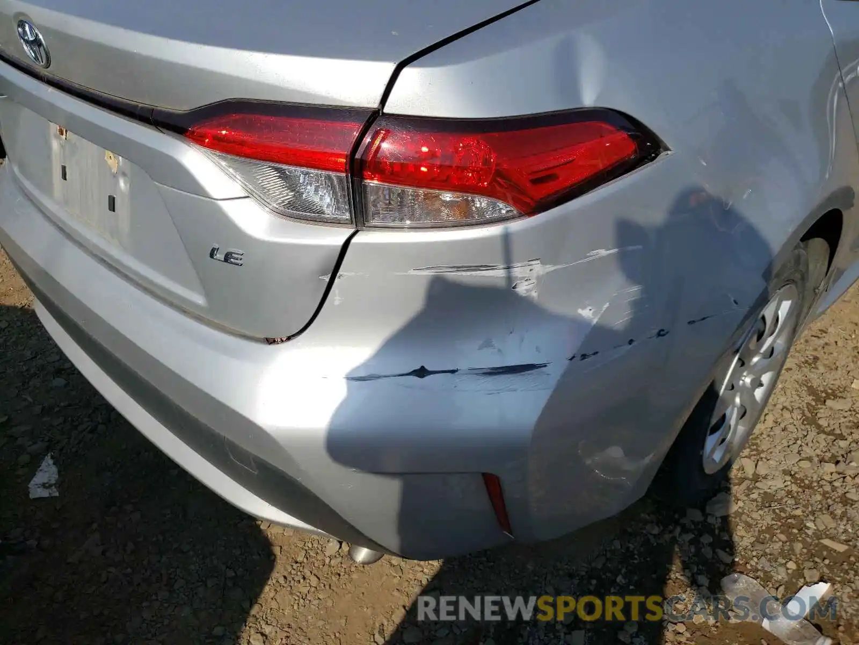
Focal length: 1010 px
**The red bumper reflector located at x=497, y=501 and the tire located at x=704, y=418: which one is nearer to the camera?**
red bumper reflector

